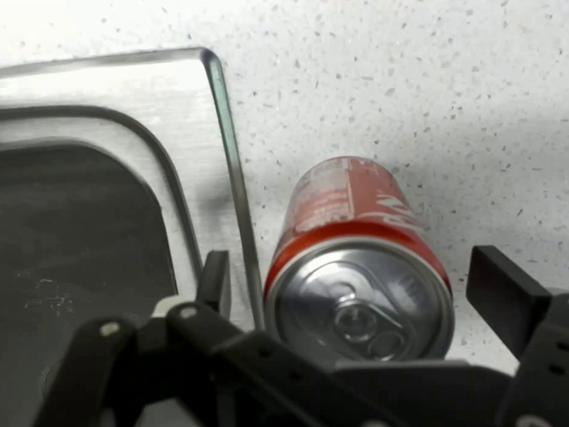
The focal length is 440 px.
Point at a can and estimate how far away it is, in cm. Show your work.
Pixel: (357, 287)
Edges: (272, 261), (435, 256)
Size in pixels = sqrt((435 - 272)**2 + (261 - 256)**2) = 163 px
Actual size ~ 4.9 cm
Depth = focal length * actual size / size in pixels = 440 * 4.9 / 163 = 13.2 cm
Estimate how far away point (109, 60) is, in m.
0.216
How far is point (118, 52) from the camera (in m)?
0.216
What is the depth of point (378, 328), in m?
0.134
